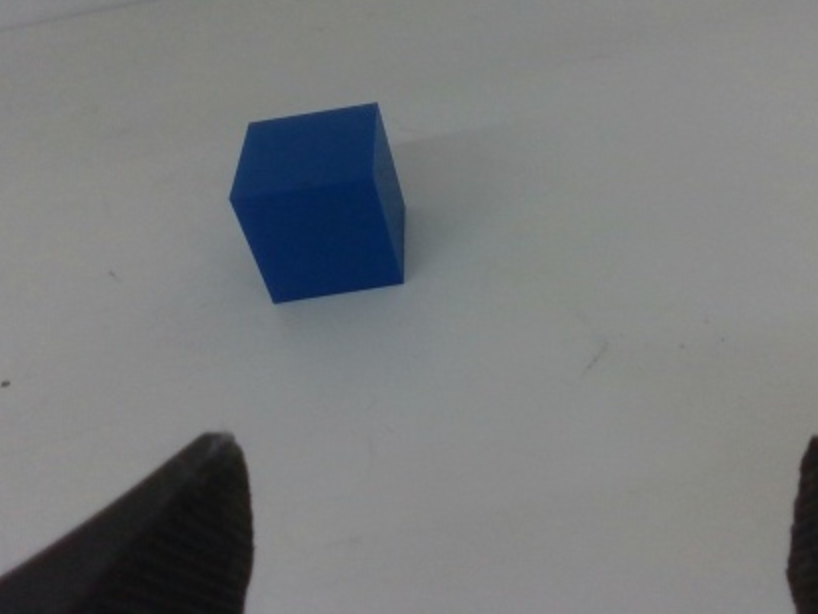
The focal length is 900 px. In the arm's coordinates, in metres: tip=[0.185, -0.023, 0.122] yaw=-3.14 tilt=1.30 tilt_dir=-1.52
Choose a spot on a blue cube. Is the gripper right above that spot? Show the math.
Blue cube: at (317, 203)
Where the gripper would land: below the picture
Error right in the picture: about -0.074 m
Error up in the picture: about 0.189 m
Picture right, in the arm's axes = (cos(yaw), sin(yaw)) = (cos(-3.14), sin(-3.14)) = (-1.000, -0.002)
Picture up, in the arm's axes = (-sin(yaw), cos(yaw)) = (0.002, -1.000)
Move = error right * picture right + error up * picture up = -0.074 * (-1.000, -0.002) + 0.189 * (0.002, -1.000) = (0.074, -0.189) m
Goal = tip + move = (0.185, -0.023) + (0.074, -0.189) = (0.259, -0.212) m
Length of the move = sqrt(0.074^2 + (-0.189)^2) = 0.203 m
Lined up (within 0.02 m)? 0.203 >= 0.02, so no
